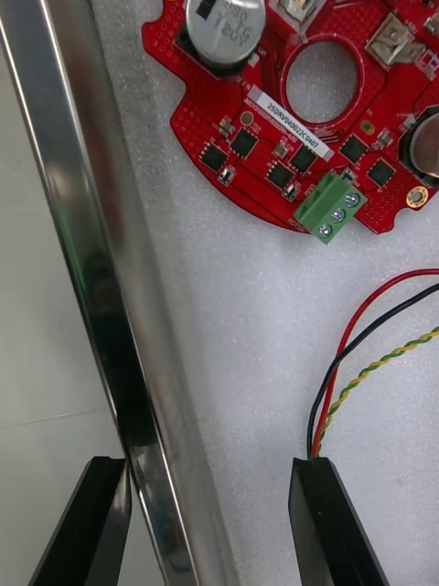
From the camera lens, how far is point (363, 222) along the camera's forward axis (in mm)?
106

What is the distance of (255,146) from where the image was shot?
9.7cm

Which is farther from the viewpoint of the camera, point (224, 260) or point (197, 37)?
point (224, 260)

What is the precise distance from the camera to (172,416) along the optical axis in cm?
10.9

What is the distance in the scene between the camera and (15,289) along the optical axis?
0.385 ft

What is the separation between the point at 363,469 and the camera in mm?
137

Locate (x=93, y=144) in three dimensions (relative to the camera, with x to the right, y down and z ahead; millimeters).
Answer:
(-27, -34, 83)

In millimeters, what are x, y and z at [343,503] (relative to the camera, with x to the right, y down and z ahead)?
(31, 49, 83)

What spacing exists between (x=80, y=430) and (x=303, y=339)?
0.089m

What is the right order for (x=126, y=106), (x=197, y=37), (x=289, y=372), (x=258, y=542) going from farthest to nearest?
(x=258, y=542) > (x=289, y=372) > (x=126, y=106) > (x=197, y=37)

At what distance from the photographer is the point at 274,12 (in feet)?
0.271

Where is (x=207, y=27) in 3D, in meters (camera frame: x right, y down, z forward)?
(-0.001, -0.054, 0.072)

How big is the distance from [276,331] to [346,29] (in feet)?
0.272

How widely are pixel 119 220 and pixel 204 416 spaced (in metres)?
0.075

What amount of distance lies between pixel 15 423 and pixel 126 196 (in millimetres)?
97

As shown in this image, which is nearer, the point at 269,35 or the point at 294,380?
the point at 269,35

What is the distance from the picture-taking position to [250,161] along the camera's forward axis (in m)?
0.098

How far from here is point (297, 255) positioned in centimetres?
11.1

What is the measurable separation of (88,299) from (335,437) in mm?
102

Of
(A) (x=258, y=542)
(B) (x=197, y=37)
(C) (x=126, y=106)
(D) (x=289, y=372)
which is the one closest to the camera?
(B) (x=197, y=37)

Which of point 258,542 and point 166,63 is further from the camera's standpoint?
point 258,542

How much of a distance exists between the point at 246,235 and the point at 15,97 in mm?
76

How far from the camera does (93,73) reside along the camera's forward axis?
8.7cm
